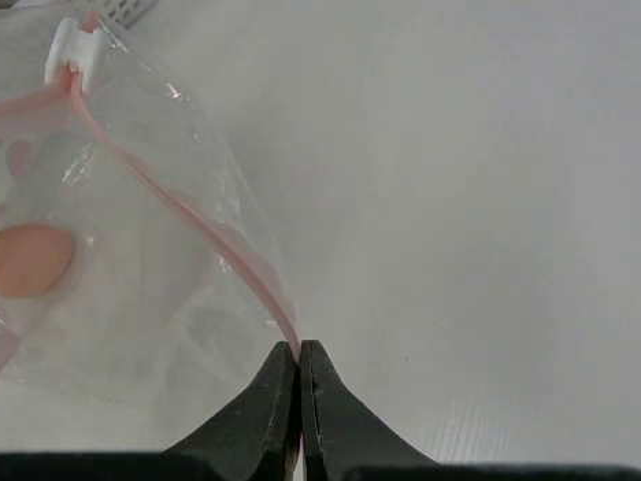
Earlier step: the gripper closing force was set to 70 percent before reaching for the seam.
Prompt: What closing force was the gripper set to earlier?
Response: 70 percent

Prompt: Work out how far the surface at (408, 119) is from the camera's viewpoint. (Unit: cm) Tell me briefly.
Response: Approximately 39.0 centimeters.

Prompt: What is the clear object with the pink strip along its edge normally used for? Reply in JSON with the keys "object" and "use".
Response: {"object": "clear plastic zip bag", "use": "holding and storing small items"}

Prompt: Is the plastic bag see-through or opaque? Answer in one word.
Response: See-through

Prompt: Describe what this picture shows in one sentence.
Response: A dark gripper holds the pink-edged seam of a clear plastic bag with a white slider, above a plain pale surface.

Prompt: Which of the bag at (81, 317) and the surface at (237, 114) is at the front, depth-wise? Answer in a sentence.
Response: The bag at (81, 317) is in front.

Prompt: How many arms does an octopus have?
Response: Eight arms

